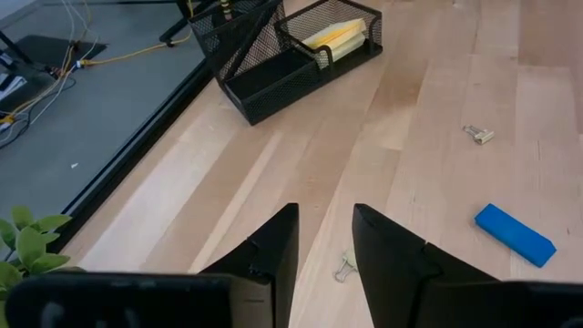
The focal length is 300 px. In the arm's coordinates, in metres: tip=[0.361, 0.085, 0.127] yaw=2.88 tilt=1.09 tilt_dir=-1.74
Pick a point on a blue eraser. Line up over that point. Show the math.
Blue eraser: pixel (515, 234)
Spot straight below the gripper: (341, 319)
Error right in the picture ≈ 0.132 m
Error up in the picture ≈ 0.048 m
Picture right, in the arm's axes = (cos(yaw), sin(yaw)) = (cos(2.88), sin(2.88)) = (-0.966, 0.259)
Picture up, in the arm's axes = (-sin(yaw), cos(yaw)) = (-0.259, -0.966)
Move = error right · picture right + error up · picture up = 0.132 · (-0.966, 0.259) + 0.048 · (-0.259, -0.966) = (-0.140, -0.012) m
Target = tip + move = (0.361, 0.085) + (-0.140, -0.012) = (0.221, 0.073) m
Distance to move = √((-0.140)² + (-0.012)²) = 0.141 m
Already lined up (within 0.02 m)? 0.141 ≥ 0.02, so no
